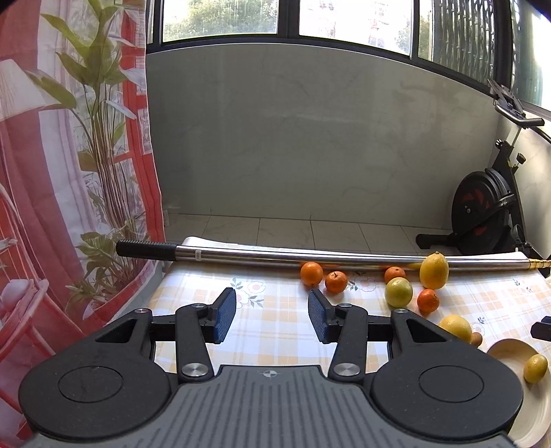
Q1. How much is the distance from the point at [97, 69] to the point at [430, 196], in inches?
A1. The distance is about 68.2in.

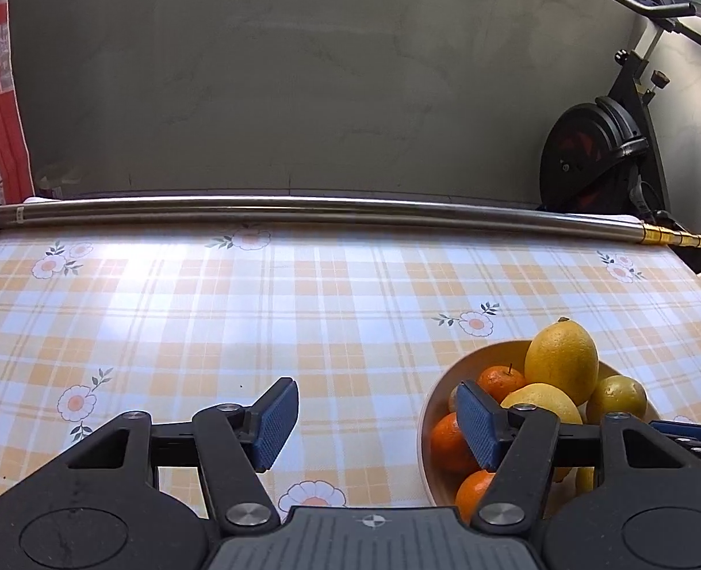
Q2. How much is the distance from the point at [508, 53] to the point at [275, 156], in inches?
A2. The distance is about 34.8in.

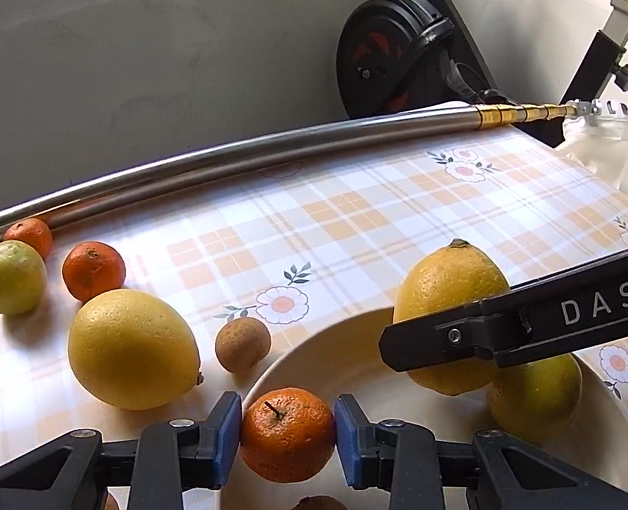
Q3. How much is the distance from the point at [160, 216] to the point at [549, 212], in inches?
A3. The distance is about 12.9in.

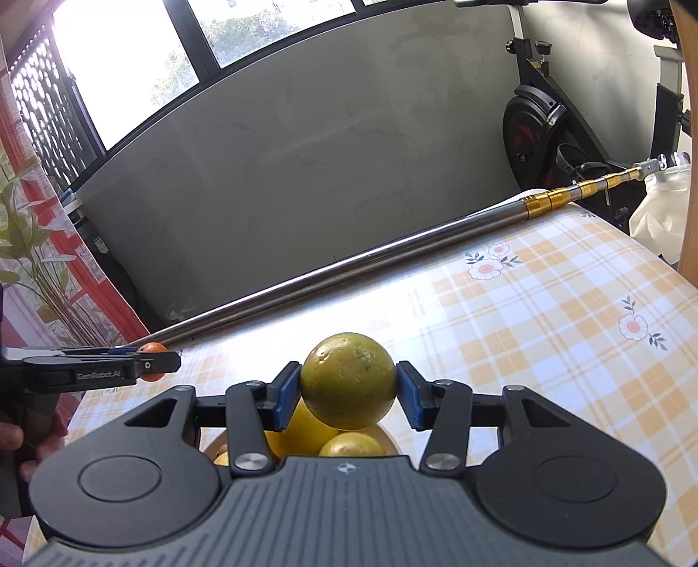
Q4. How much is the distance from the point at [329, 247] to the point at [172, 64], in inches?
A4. The distance is about 48.1in.

